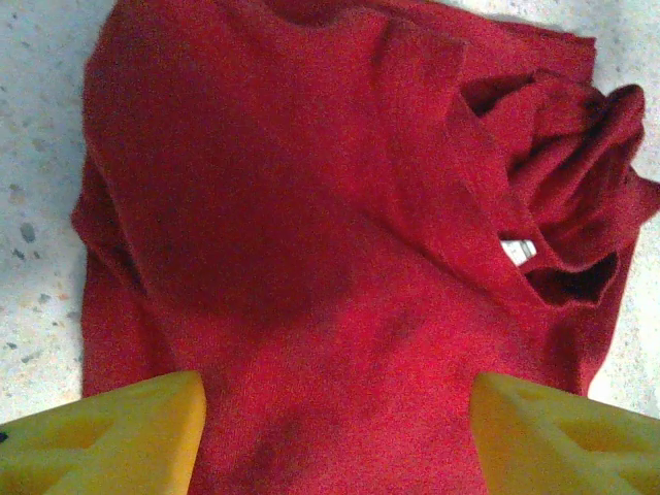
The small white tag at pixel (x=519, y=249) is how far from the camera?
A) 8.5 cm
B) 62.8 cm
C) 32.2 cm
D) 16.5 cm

D

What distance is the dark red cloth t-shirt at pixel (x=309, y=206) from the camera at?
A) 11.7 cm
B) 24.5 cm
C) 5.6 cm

A

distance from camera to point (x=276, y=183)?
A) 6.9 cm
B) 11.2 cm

B

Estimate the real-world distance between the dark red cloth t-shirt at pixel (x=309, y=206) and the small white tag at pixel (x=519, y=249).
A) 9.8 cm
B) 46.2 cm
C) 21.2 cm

A

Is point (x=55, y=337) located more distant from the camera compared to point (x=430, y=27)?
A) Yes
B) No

B

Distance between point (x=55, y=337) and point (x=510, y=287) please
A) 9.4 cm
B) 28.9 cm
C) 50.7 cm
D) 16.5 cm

D

